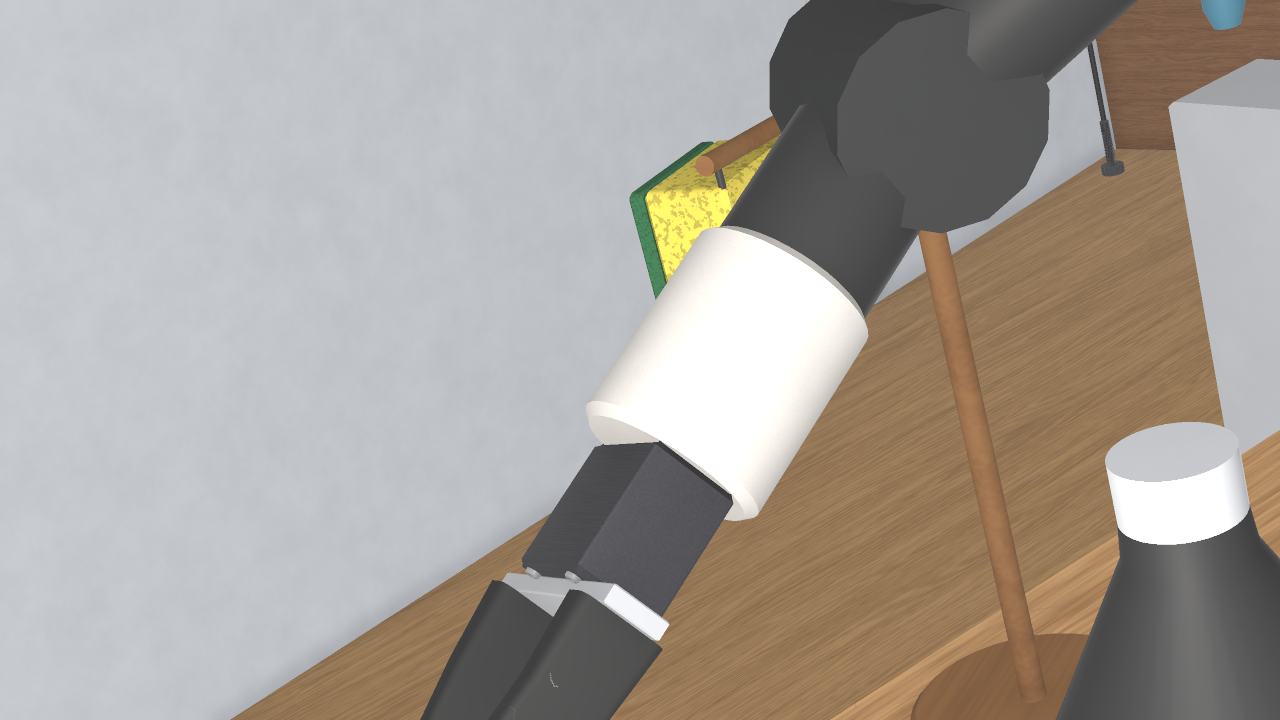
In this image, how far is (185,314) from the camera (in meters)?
3.118

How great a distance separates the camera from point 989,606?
2.969 m

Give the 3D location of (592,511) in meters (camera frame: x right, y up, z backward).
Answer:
(-0.013, -0.043, -0.623)

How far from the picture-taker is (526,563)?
0.646 m

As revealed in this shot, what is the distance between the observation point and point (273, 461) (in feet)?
10.636

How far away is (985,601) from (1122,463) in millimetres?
2527

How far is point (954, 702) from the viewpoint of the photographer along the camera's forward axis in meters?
0.995

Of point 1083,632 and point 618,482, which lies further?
point 1083,632

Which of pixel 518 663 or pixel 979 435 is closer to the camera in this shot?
pixel 518 663

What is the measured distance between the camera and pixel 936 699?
1.002 metres

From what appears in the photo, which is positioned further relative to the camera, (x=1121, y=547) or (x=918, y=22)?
(x=918, y=22)

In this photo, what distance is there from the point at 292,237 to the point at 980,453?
2396 mm

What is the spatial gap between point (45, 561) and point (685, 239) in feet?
7.860

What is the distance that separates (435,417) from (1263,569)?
2.979m

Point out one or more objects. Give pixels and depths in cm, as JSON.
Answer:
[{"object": "bolt", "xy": [1111, 164], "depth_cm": 93.2}]

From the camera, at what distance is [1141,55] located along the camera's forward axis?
14.689ft

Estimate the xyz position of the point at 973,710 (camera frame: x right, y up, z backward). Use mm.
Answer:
(149, -157, -985)

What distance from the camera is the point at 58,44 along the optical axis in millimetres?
2947
